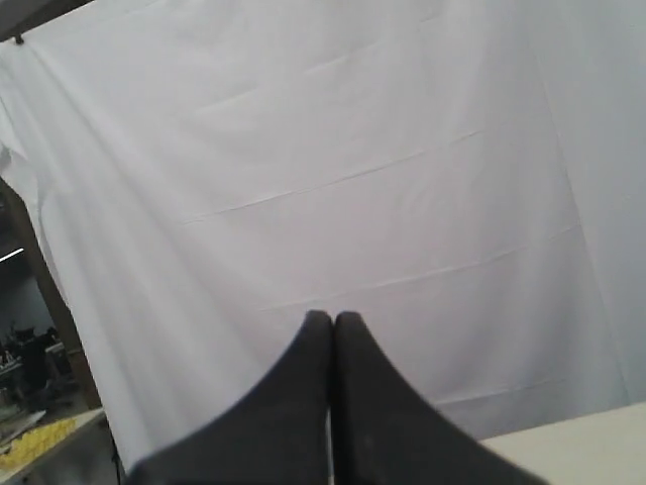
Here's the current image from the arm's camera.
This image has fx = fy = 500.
[request] I want to know how far the spot at (204,41) is from the white curtain at (332,161). (Unit: mm) Return JSON.
[reply] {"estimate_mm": 399}
[request] Who's farther from the camera here, the spot at (204,41) or the spot at (71,301)? Return JSON.
[reply] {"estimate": "spot at (71,301)"}
[request] What distance separates the white curtain at (332,161) from the camera, in mm? Return JSON.
[reply] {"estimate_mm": 1088}
[request] Length of the straight line joining the spot at (403,212) and the spot at (515,361), in mm? Return JSON.
[reply] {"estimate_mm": 388}
